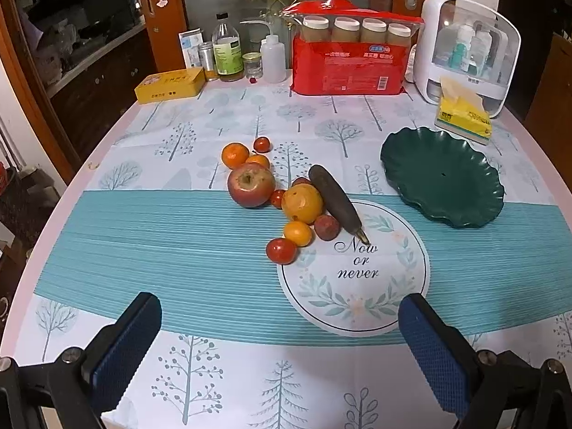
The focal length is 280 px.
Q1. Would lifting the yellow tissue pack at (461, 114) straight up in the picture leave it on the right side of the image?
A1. yes

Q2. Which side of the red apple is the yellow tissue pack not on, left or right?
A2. left

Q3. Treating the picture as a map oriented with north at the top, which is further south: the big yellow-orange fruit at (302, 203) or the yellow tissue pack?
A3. the big yellow-orange fruit

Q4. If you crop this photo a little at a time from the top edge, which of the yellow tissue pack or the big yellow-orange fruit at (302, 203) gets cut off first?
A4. the yellow tissue pack

